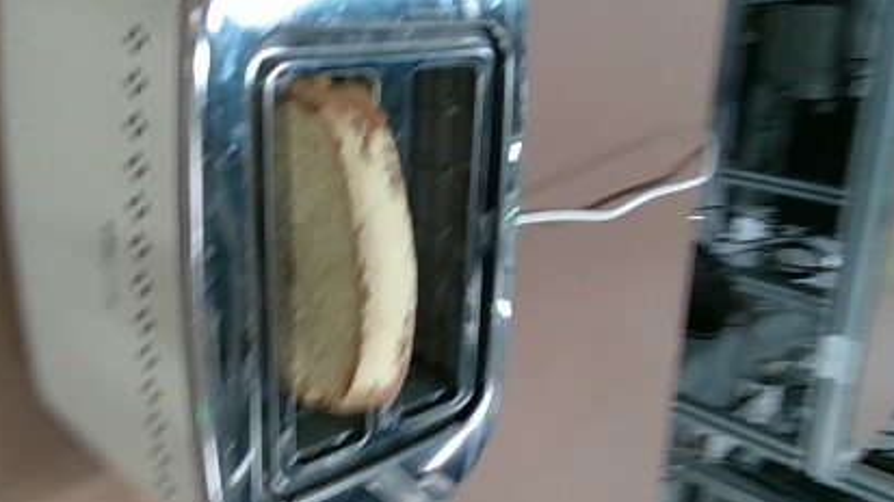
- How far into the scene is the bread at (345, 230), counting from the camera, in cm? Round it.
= 24
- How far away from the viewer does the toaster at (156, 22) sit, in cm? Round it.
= 24
